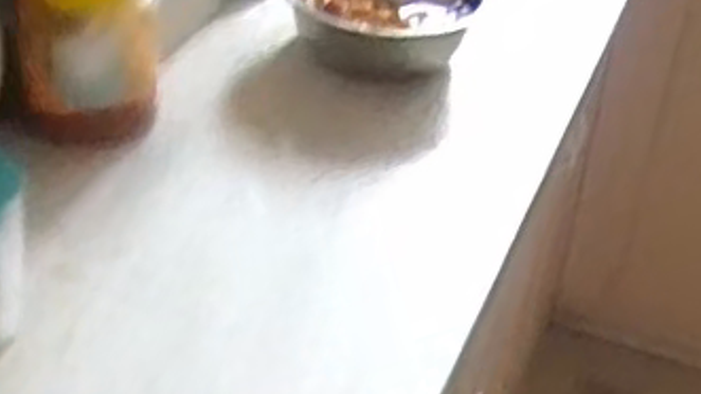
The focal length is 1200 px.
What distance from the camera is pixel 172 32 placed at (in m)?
1.223

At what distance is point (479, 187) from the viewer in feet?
3.399

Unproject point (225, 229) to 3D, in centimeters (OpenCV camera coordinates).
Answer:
(-10.0, 2.6, 96.0)

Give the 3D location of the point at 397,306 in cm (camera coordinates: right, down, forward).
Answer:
(3.4, 8.1, 90.6)

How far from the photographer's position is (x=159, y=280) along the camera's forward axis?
902mm

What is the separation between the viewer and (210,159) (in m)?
1.019

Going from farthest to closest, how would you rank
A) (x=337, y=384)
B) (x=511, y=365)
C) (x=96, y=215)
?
(x=511, y=365)
(x=96, y=215)
(x=337, y=384)

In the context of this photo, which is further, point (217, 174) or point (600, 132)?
point (600, 132)

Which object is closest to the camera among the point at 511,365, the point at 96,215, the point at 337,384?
the point at 337,384

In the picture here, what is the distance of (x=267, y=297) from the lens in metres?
0.905

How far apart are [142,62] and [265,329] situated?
0.876ft

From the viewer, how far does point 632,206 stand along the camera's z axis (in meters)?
1.928

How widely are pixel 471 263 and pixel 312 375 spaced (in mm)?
177

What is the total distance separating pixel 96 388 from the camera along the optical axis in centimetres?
79.5

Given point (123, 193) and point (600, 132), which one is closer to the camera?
point (123, 193)

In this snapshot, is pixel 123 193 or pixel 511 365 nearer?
pixel 123 193

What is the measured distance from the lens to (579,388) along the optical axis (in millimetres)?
1798

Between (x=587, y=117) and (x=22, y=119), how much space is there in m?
1.077

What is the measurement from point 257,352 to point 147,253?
134mm

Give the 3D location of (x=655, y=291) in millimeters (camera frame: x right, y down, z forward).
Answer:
(489, 150, 1964)

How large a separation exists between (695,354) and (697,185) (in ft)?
0.971

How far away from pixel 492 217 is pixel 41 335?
1.242 ft

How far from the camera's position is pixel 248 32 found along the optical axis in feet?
3.833
